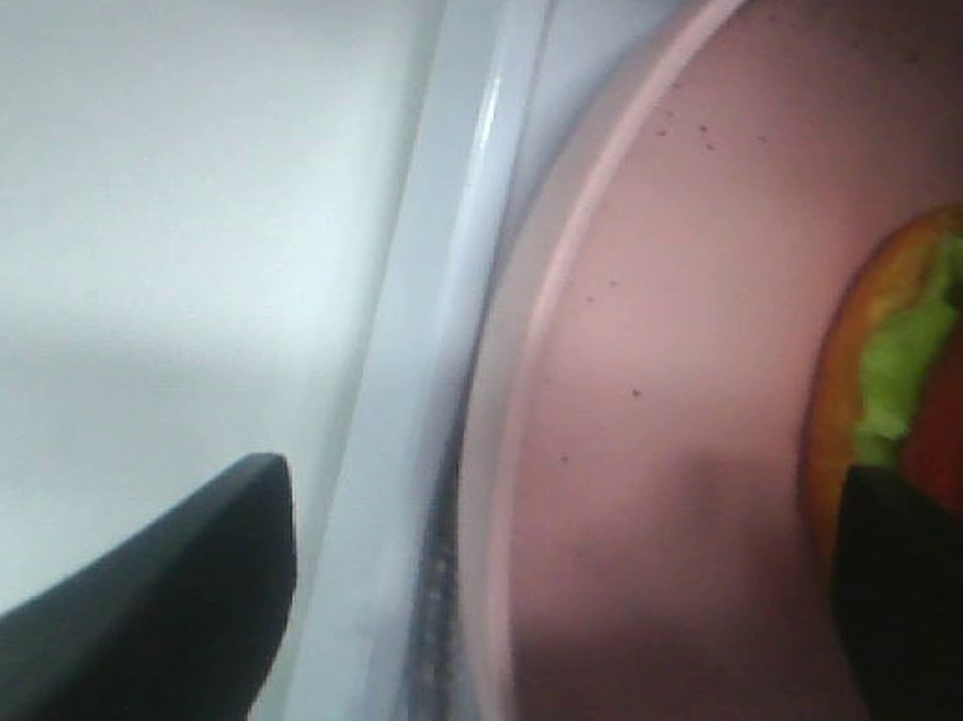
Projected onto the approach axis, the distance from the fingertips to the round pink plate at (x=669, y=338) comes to 45 mm.
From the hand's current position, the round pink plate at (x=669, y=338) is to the right.
